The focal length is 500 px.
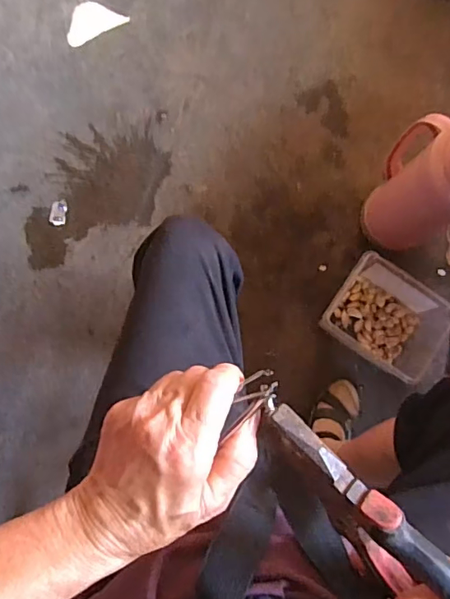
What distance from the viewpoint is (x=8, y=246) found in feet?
3.107

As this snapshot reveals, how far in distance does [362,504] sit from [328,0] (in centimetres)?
106.3

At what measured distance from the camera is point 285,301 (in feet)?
3.164

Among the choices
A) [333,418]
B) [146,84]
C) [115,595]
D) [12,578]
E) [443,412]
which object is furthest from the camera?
[146,84]

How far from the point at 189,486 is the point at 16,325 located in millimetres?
779

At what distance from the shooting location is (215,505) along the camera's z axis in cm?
27.1

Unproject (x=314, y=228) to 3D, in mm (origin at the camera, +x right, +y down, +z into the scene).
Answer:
(176, -138, 980)

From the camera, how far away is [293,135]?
0.993 m

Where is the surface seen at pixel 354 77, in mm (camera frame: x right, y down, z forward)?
(263, -448, 1013)

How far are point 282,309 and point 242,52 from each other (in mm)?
523

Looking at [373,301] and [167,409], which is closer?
[167,409]

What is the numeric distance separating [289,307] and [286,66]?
1.604 ft

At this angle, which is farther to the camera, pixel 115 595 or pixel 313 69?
pixel 313 69

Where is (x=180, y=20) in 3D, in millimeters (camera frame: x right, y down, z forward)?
(-87, -555, 1002)

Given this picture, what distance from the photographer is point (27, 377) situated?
929mm

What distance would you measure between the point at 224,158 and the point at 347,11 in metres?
0.409

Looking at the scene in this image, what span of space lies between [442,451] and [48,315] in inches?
27.47

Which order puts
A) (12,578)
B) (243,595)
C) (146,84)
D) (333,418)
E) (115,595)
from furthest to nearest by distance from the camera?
(146,84)
(333,418)
(115,595)
(243,595)
(12,578)

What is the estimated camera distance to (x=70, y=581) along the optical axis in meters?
0.259

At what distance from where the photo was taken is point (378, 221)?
92.9cm

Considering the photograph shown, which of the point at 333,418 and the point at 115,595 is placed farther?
the point at 333,418

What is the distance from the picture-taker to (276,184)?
3.213 feet

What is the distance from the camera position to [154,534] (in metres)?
0.263
